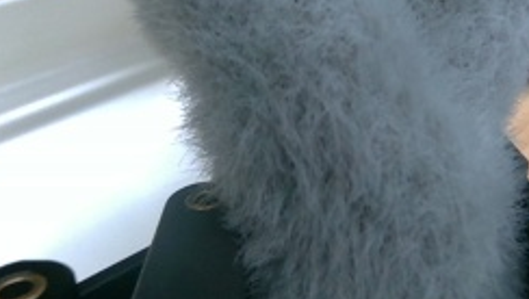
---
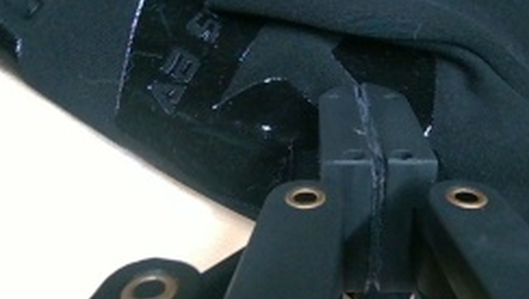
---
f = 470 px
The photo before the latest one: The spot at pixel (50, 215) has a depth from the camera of two hundred twenty-eight millimetres.
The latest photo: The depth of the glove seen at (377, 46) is one hundred fifteen millimetres.
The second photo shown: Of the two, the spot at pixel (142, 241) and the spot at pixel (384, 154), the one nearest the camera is the spot at pixel (384, 154).
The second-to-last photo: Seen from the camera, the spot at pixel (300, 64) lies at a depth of sixty-three millimetres.
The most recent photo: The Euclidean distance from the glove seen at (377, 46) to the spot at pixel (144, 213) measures sixty-nine millimetres.
